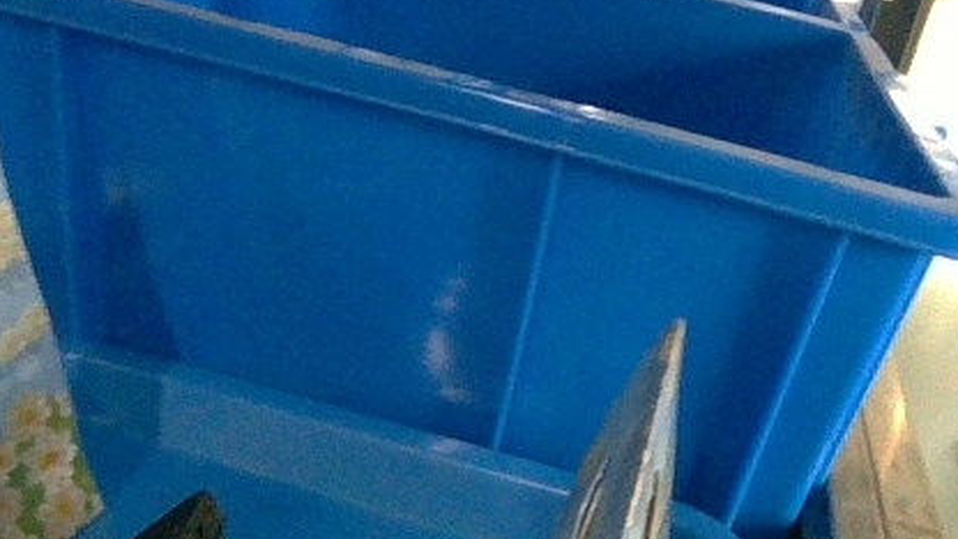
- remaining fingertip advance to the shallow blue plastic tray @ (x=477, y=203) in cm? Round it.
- 23 cm
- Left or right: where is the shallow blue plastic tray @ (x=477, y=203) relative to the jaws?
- left
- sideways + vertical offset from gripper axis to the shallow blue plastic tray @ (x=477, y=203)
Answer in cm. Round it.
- 3 cm to the left, 6 cm down
